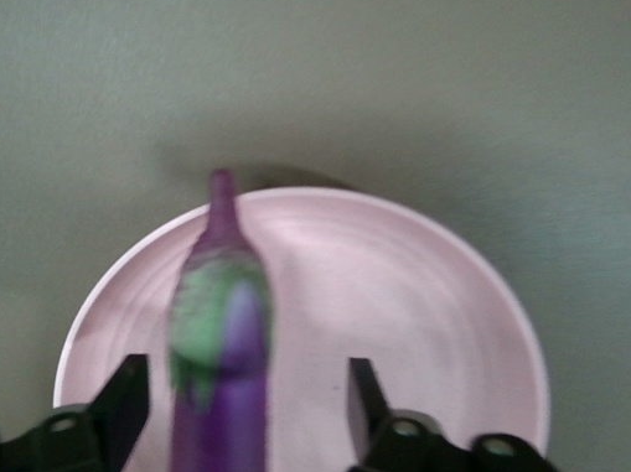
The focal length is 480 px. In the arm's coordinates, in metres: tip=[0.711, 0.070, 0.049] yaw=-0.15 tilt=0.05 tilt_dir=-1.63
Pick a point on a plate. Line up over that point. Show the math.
Plate: at (410, 296)
Spot straight below the gripper: (247, 396)
Offset right in the picture ≈ 0.067 m
Offset up in the picture ≈ 0.021 m
Picture right, in the arm's axes = (cos(yaw), sin(yaw)) = (cos(-0.15), sin(-0.15)) = (0.989, -0.149)
Picture up, in the arm's axes = (-sin(yaw), cos(yaw)) = (0.149, 0.989)
Move = offset right × picture right + offset up × picture up = 0.067 × (0.989, -0.149) + 0.021 × (0.149, 0.989) = (0.069, 0.011) m
Target = tip + move = (0.711, 0.070) + (0.069, 0.011) = (0.780, 0.081) m
Length of the move = √(0.069² + 0.011²) = 0.070 m
Lined up already (within 0.02 m)? 0.070 ≥ 0.02, so no
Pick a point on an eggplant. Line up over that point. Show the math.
Eggplant: at (225, 358)
Spot straight below the gripper: (247, 396)
Offset right in the picture ≈ -0.006 m
Offset up in the picture ≈ 0.019 m
Picture right, in the arm's axes = (cos(yaw), sin(yaw)) = (cos(-0.15), sin(-0.15)) = (0.989, -0.149)
Picture up, in the arm's axes = (-sin(yaw), cos(yaw)) = (0.149, 0.989)
Move = offset right × picture right + offset up × picture up = -0.006 × (0.989, -0.149) + 0.019 × (0.149, 0.989) = (-0.003, 0.020) m
Target = tip + move = (0.711, 0.070) + (-0.003, 0.020) = (0.708, 0.090) m
Length of the move = √((-0.003)² + 0.020²) = 0.02022 m
Lined up already (within 0.02 m)? 0.02022 ≥ 0.02, so no
